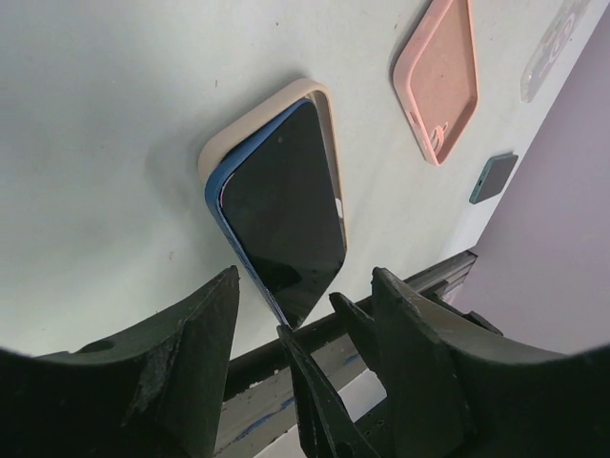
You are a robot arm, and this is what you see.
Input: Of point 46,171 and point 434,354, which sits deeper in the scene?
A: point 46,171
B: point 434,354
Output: A
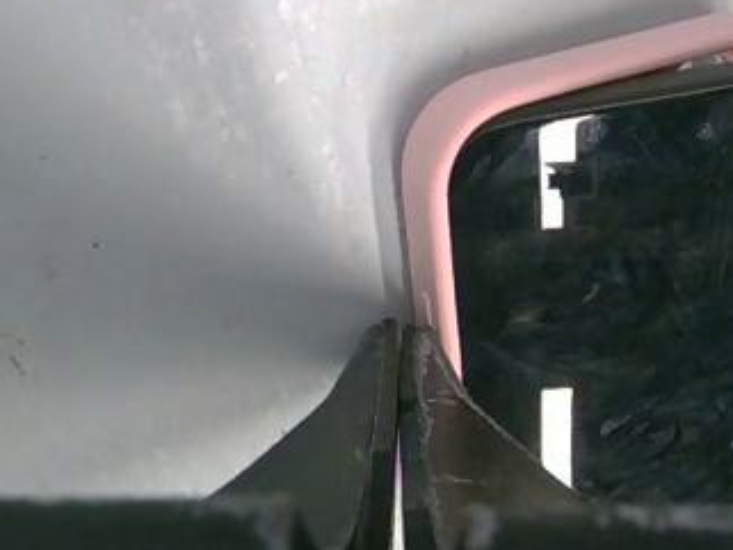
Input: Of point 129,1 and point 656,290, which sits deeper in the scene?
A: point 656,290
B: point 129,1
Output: A
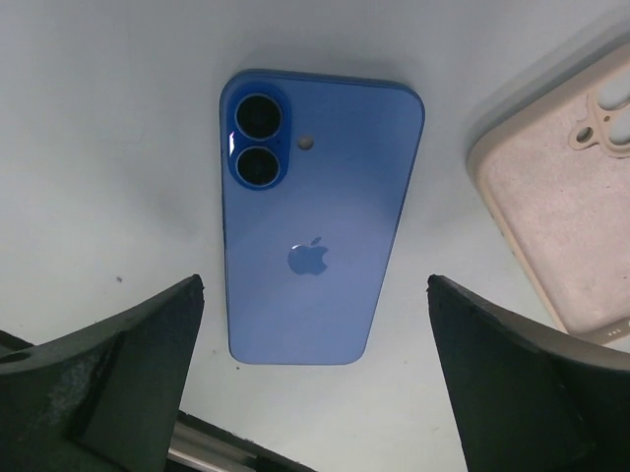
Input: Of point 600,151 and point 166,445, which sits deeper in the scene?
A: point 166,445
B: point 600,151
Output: B
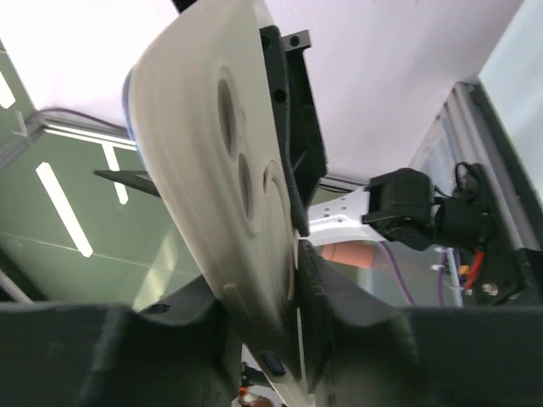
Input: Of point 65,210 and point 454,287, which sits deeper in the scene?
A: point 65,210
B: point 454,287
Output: A
